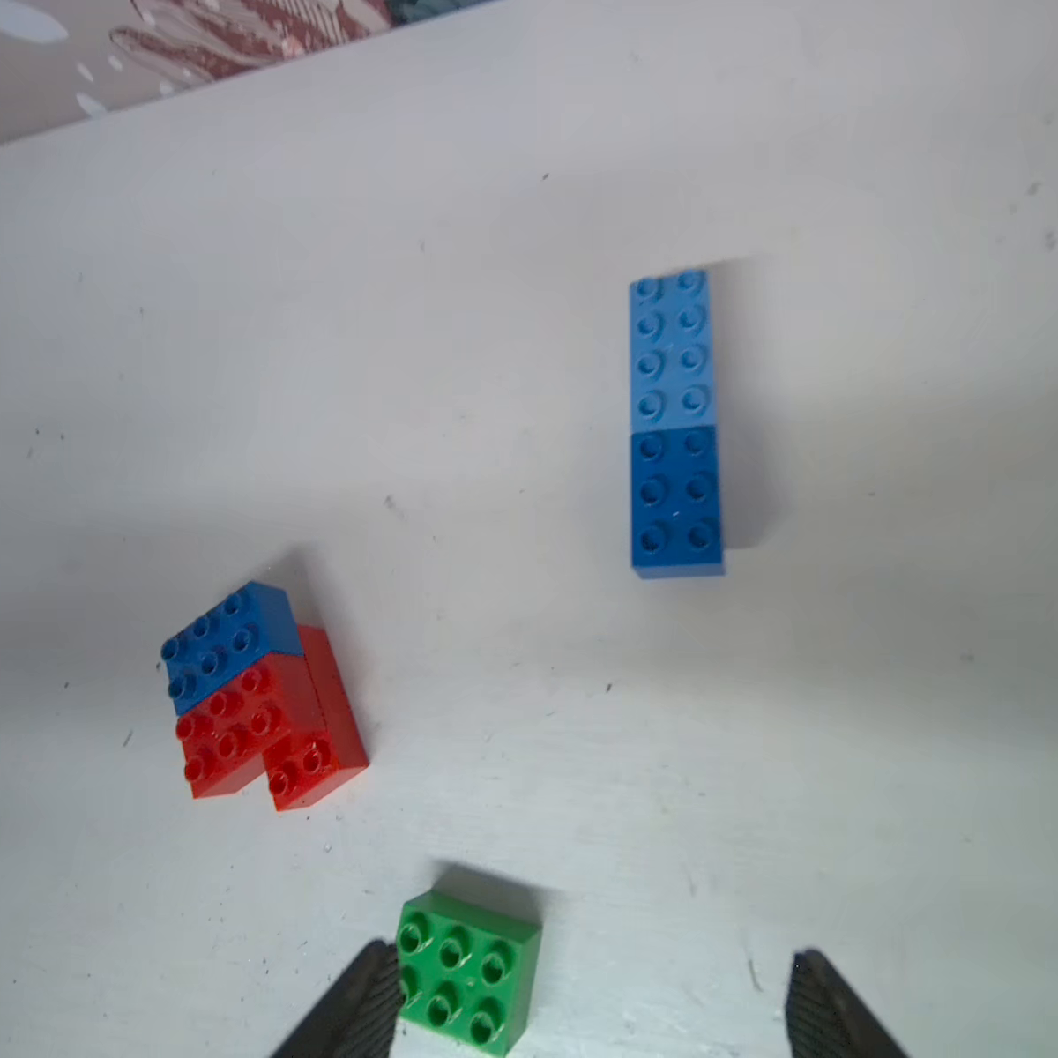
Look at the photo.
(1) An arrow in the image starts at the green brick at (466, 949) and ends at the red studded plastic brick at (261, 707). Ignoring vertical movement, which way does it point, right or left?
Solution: left
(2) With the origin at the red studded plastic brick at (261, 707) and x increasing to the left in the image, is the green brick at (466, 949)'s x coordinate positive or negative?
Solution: negative
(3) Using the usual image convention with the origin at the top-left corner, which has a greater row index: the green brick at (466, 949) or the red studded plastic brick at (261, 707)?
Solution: the green brick
